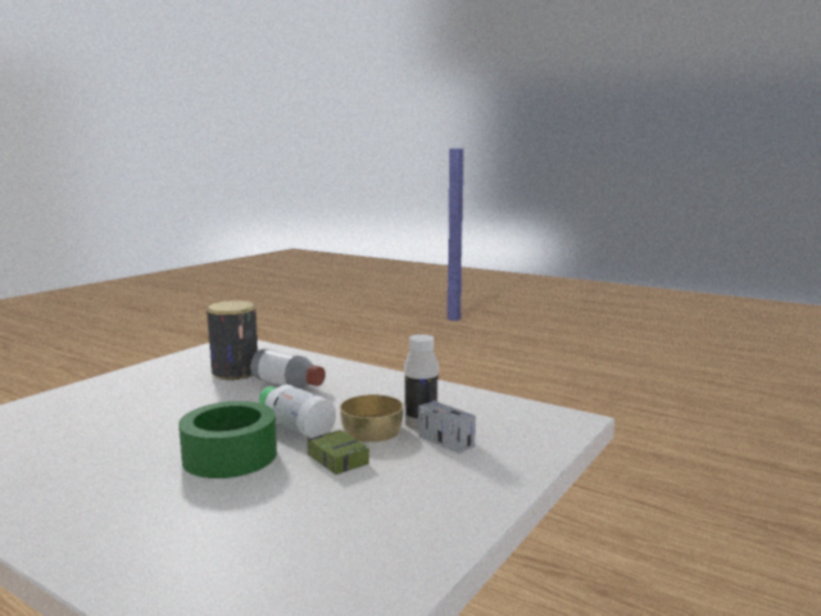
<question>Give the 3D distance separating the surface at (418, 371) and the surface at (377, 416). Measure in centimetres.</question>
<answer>approximately 9 centimetres</answer>
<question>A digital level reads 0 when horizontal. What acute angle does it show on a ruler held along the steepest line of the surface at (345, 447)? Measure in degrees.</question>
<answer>approximately 1 degree</answer>
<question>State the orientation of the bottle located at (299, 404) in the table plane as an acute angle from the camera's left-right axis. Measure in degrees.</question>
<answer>approximately 43 degrees</answer>
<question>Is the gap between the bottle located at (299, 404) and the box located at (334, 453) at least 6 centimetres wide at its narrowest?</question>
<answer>no</answer>
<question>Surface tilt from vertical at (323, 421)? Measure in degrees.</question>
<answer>approximately 0 degrees</answer>
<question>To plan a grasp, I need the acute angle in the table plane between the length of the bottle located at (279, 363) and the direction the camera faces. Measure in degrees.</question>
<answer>approximately 58 degrees</answer>
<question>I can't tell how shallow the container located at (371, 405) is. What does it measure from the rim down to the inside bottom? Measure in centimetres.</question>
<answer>approximately 3 centimetres</answer>
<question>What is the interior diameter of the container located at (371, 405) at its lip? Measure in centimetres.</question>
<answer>approximately 8 centimetres</answer>
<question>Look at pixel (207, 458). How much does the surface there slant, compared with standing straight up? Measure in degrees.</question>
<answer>approximately 0 degrees</answer>
